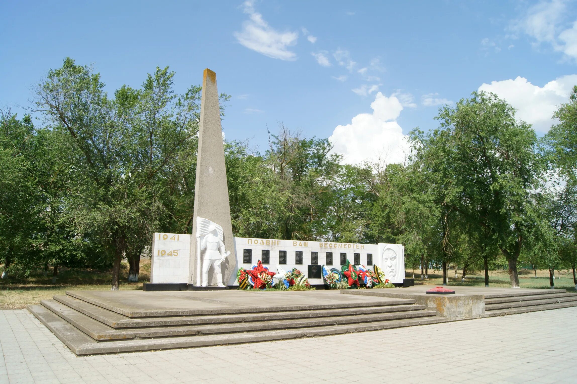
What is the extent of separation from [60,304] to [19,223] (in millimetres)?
11613

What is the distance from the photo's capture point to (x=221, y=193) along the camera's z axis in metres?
17.1

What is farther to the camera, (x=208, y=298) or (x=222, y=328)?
(x=208, y=298)

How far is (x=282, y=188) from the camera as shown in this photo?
31.3m

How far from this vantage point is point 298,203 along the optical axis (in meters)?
31.7

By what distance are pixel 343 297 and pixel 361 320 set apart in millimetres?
3225

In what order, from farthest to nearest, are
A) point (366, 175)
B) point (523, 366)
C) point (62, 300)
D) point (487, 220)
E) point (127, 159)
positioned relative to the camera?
point (366, 175) → point (487, 220) → point (127, 159) → point (62, 300) → point (523, 366)

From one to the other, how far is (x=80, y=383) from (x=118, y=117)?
1877 cm

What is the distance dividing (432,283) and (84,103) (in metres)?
31.5

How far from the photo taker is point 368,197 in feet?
136

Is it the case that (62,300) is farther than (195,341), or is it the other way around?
(62,300)

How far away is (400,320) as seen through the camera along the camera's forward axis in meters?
10.6

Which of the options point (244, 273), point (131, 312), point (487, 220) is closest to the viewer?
point (131, 312)

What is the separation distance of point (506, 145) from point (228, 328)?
22.5 meters

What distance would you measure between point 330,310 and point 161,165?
15.7 m

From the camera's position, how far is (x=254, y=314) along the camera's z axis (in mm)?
8680

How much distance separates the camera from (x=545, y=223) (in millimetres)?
22812

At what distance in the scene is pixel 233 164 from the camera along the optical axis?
26500 mm

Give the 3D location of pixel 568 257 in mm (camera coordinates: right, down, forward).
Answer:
(20753, 4892, 29125)

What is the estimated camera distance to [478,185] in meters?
25.9

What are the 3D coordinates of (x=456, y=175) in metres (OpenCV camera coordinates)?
(11.28, -1.09, 26.33)

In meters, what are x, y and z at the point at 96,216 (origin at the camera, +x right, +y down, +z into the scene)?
(-9.14, 1.16, 18.66)
